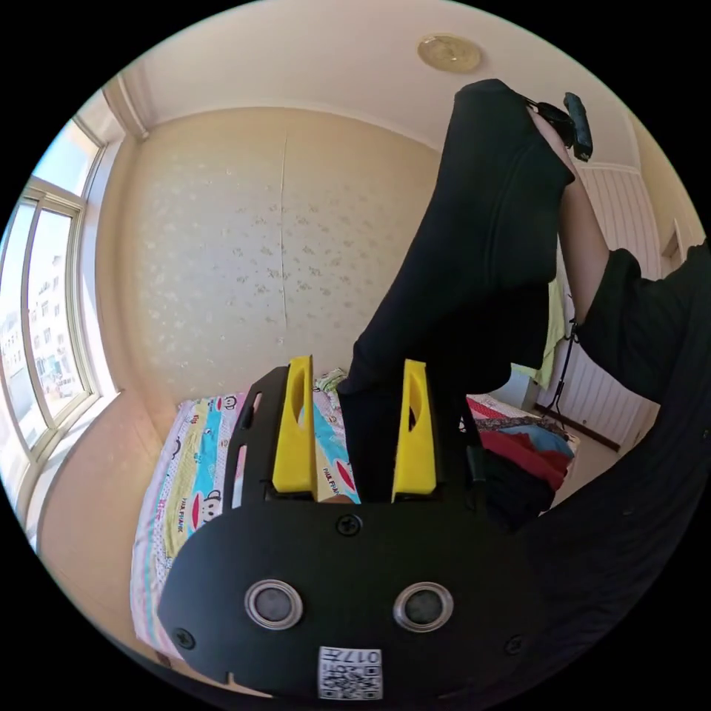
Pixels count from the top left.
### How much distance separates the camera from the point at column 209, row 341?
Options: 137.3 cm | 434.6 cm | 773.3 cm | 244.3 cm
137.3 cm

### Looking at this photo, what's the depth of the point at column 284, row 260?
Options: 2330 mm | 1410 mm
1410 mm

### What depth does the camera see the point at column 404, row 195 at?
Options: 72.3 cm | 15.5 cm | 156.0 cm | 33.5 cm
156.0 cm

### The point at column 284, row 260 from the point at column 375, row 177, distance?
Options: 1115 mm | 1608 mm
1115 mm

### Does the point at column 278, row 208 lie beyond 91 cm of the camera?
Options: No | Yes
Yes

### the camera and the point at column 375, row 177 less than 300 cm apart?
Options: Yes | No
Yes

